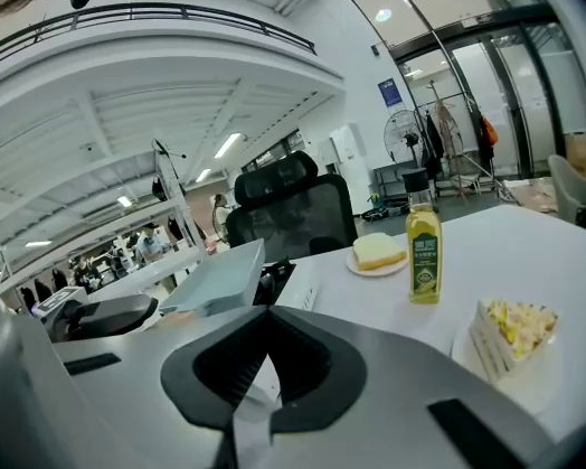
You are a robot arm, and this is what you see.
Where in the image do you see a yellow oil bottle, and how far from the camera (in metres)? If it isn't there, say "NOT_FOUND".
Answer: [423, 254], 0.210 m
